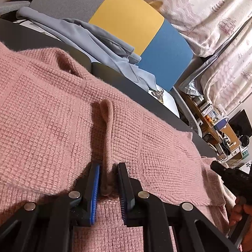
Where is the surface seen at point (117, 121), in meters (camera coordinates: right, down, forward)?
(-0.009, -0.004, 0.145)

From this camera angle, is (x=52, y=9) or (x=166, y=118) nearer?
(x=166, y=118)

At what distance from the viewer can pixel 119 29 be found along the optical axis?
0.700m

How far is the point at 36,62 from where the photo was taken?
12.7cm

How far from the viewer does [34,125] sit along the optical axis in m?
0.098

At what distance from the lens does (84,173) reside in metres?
0.108

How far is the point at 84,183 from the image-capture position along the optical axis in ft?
0.310

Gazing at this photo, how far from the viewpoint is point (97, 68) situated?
302mm

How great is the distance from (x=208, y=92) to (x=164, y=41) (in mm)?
803

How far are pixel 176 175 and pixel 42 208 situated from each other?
0.587 ft

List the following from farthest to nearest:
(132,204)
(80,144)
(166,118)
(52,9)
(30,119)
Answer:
(52,9), (166,118), (80,144), (30,119), (132,204)

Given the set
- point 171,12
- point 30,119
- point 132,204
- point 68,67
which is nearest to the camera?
point 132,204

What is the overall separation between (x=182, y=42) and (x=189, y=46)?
10.9 cm

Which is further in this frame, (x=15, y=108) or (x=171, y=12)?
(x=171, y=12)

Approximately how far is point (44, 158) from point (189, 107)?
1475 mm

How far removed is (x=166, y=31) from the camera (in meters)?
0.792

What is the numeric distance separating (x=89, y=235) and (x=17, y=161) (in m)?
0.074

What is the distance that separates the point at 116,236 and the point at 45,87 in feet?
0.499

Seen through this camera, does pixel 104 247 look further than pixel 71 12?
No

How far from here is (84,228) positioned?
81 millimetres

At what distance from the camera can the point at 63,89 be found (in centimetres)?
14.1

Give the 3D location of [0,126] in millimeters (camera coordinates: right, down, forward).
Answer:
(-92, 0, 78)

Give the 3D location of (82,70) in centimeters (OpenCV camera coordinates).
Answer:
(-5.4, -7.2, 17.0)
